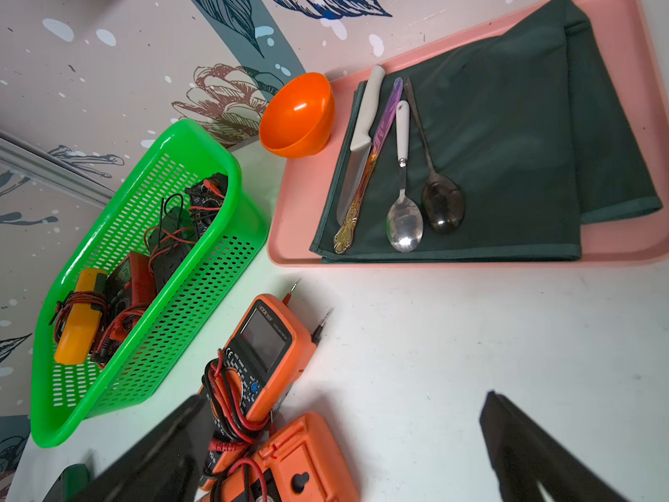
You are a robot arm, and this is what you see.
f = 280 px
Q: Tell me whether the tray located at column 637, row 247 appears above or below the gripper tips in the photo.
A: above
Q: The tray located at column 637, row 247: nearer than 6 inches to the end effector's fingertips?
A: no
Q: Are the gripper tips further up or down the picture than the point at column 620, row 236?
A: down
